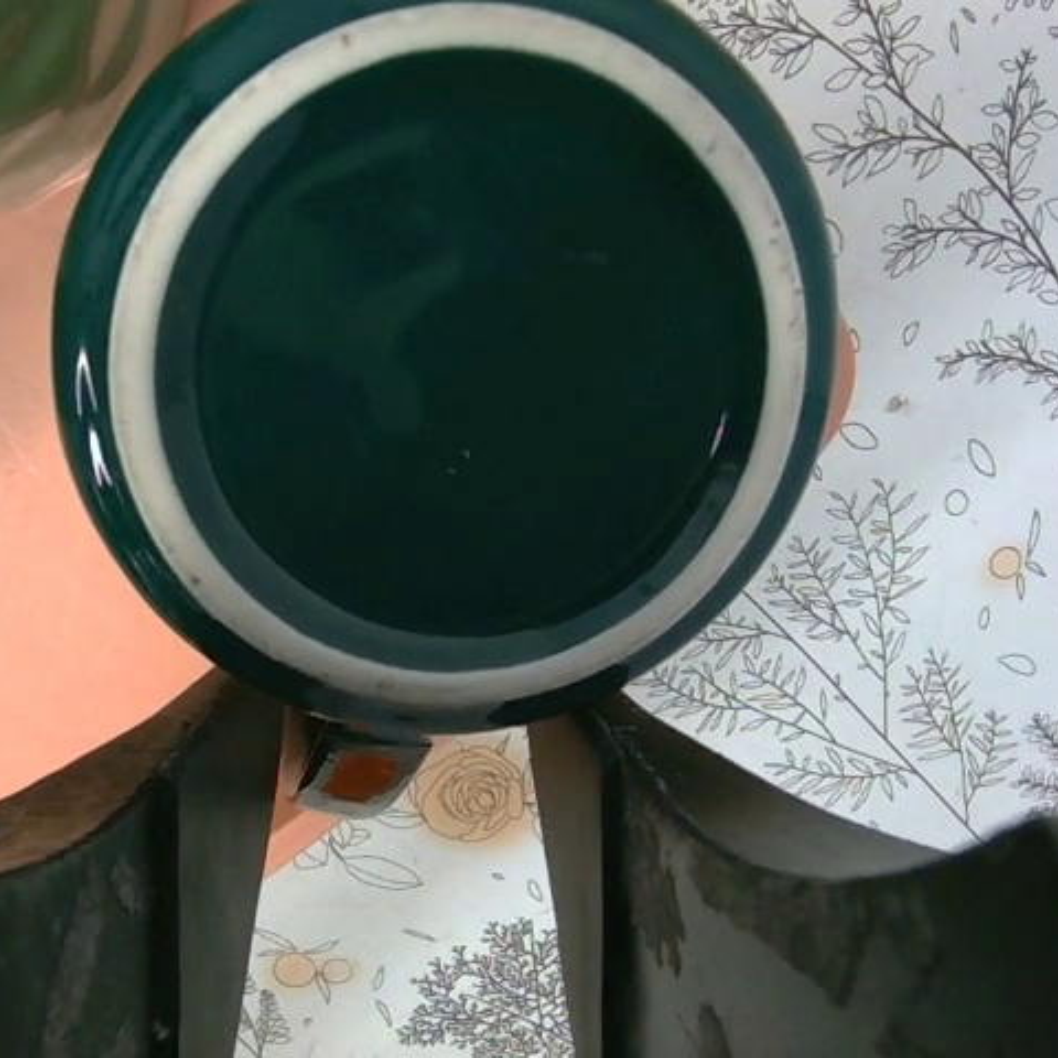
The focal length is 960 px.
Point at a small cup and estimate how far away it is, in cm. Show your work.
Pixel: (448, 320)
Endpoints: (93, 510), (802, 165)
Span in pixels = sqrt((802 - 93)^2 + (510 - 165)^2) = 788 px
Actual span: about 7.7 cm
Distance = focal length * actual span / span in pixels = 960 * 7.7 / 788 = 9.4 cm
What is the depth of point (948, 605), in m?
0.229
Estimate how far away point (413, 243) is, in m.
0.092
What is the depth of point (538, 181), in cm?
9.0
